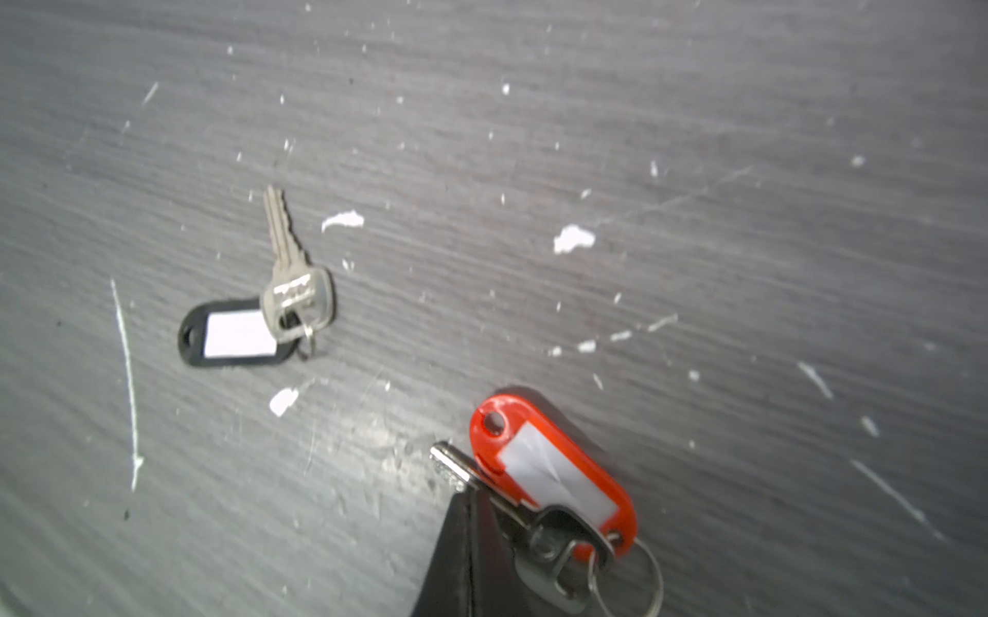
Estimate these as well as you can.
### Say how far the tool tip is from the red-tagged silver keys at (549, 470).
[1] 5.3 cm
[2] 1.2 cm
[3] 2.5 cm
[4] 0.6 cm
3

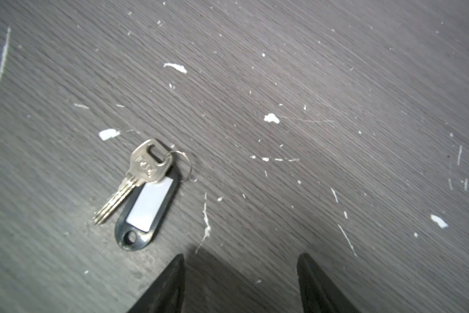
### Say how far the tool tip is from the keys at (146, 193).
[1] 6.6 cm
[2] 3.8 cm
1

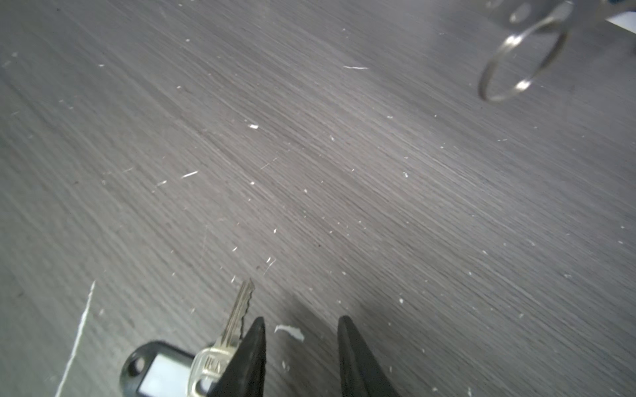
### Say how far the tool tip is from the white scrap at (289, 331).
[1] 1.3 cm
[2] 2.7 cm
2

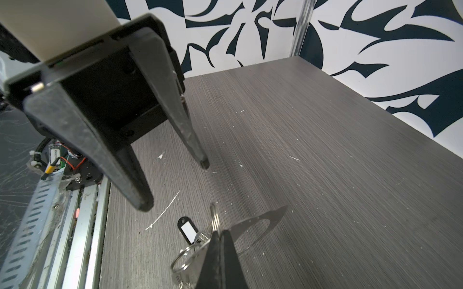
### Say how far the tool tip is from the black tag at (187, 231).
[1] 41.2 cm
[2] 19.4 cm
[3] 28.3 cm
2

